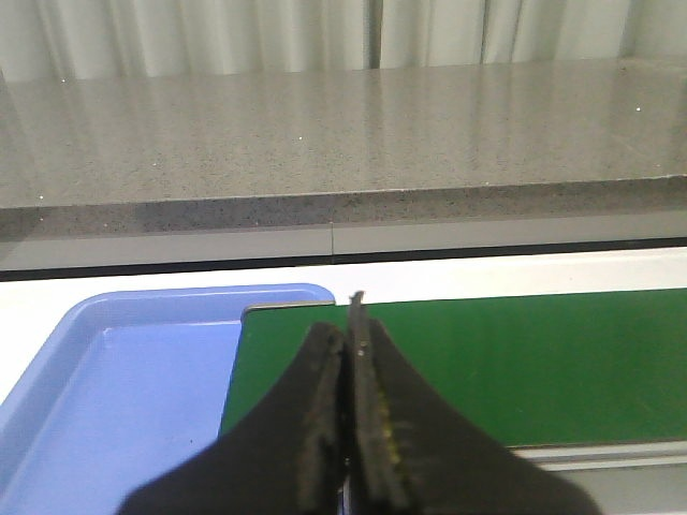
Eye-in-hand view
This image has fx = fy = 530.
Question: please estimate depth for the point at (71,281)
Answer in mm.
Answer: approximately 619 mm

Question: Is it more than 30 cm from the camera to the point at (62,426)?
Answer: yes

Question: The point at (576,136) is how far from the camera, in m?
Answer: approximately 0.717 m

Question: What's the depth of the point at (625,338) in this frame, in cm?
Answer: approximately 39.8 cm

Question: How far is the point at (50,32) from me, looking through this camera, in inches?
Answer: approximately 40.9 in

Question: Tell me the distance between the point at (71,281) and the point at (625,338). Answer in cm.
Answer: approximately 57.1 cm

